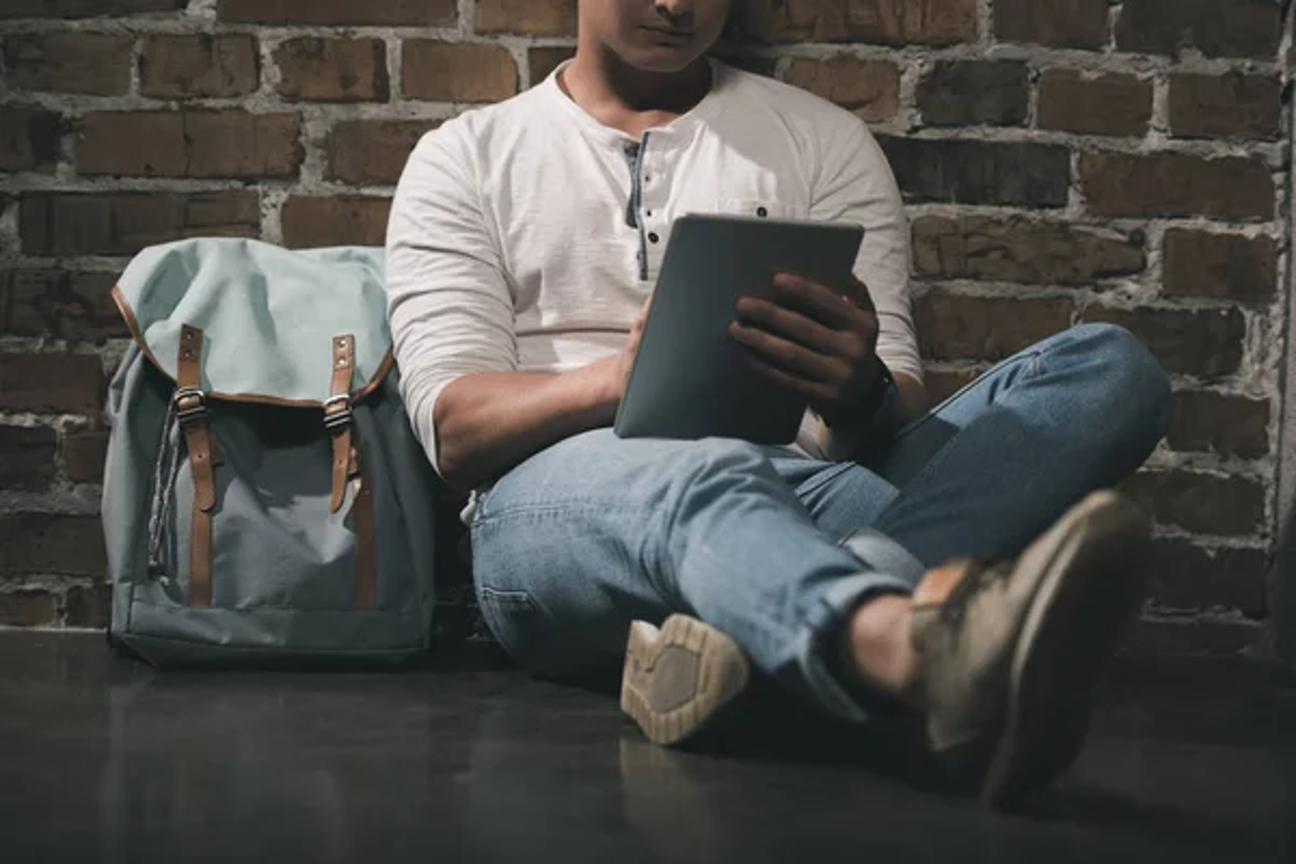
Does the gray backpack seen at (x=262, y=461) surpass 0.4 m in width? Write 1 for yes and 0 for no. Answer: 0
Does the digital tablet surpass 0.3 m in width? Write 1 for yes and 0 for no. Answer: 0
Which of the tan sneaker seen at (x=1029, y=646) or the red brick seen at (x=132, y=221) is the shorter distance from the camera? Answer: The tan sneaker
I need the length of the red brick seen at (x=132, y=221). Answer: 0.26 m
Let me know the depth of the gray backpack seen at (x=262, y=461). Answer: 2.39 m
